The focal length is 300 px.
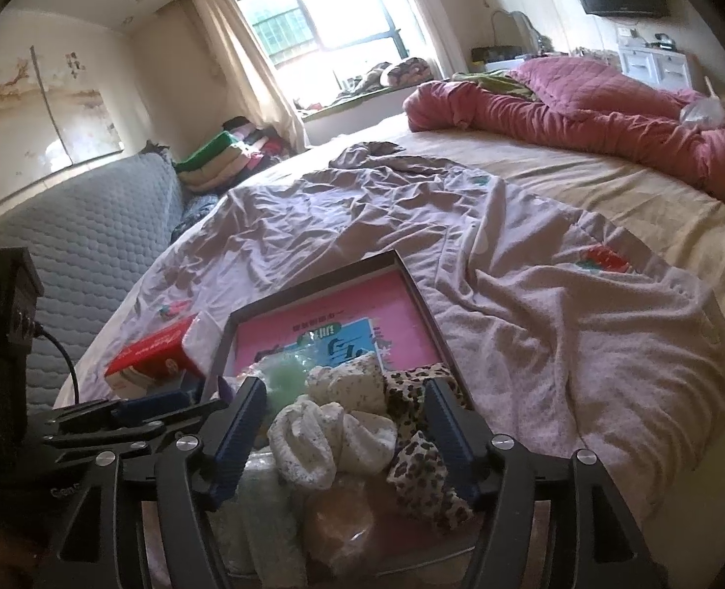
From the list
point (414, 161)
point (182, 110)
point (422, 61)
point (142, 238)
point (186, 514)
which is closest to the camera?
point (186, 514)

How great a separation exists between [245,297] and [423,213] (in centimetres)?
32.1

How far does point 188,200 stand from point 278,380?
1.846 meters

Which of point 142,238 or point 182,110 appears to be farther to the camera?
point 182,110

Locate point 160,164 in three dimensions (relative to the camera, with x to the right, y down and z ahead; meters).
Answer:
(-1.224, -0.812, 1.435)

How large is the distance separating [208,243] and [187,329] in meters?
0.491

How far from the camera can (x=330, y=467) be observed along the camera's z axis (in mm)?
116

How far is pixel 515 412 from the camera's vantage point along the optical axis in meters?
0.176

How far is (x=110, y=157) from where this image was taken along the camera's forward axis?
1212mm

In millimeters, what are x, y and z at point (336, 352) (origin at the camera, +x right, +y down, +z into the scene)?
(-25, 55, 287)

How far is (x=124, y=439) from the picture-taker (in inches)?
3.52

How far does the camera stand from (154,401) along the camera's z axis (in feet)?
0.526

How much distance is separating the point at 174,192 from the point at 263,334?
1.620 m

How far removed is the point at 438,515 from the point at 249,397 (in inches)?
4.37

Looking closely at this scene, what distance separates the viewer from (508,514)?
1.84 inches

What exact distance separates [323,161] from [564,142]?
882 millimetres

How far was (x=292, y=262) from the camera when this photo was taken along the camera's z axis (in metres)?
0.492

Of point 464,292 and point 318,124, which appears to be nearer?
point 464,292

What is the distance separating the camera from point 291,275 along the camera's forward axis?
1.401 ft

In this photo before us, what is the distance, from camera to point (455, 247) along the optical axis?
1.169 feet

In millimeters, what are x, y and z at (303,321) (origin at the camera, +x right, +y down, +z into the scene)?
(-67, 31, 341)

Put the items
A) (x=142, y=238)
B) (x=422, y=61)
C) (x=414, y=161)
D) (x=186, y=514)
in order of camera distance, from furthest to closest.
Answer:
(x=422, y=61) > (x=142, y=238) > (x=414, y=161) > (x=186, y=514)

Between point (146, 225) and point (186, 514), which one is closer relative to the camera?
point (186, 514)
